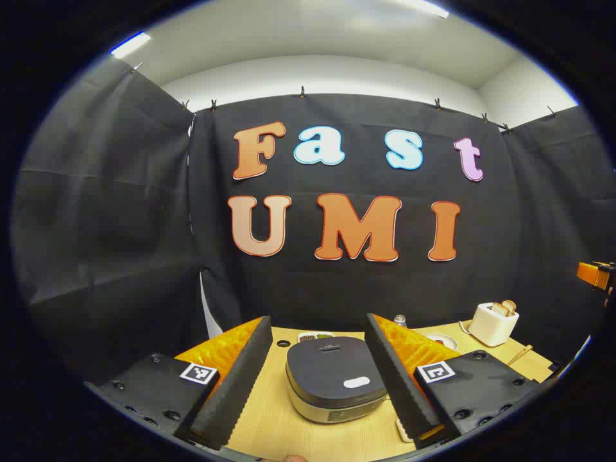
[INFO] excess range of the surface at (228, 112) relative to the rice cooker at pixel (334, 385) (cm): 62
[INFO] real distance the rice cooker at pixel (334, 385) to the surface at (412, 262) (cm): 69
[INFO] the surface at (326, 301) depth (cm): 85
